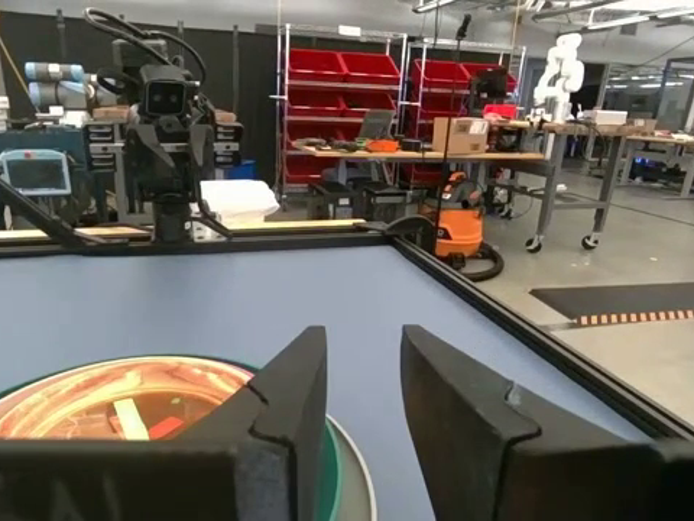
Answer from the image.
Let me know whether pixel <49, 196> is farther from the camera than 0.9 m.
=> yes
From the camera, how far is pixel <688, 213>, in metres? Number only.
=> 4.76
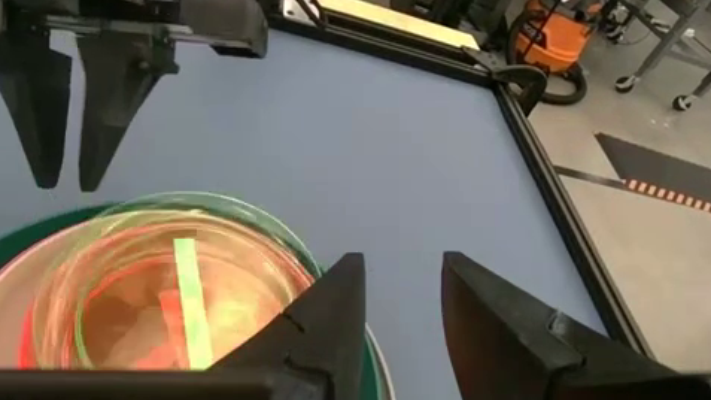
Let me know whether pixel <401, 278> is farther from the camera than 0.72 m.
=> no
From the camera, how far is pixel <497, 376>, in metres? Number only.
=> 0.08
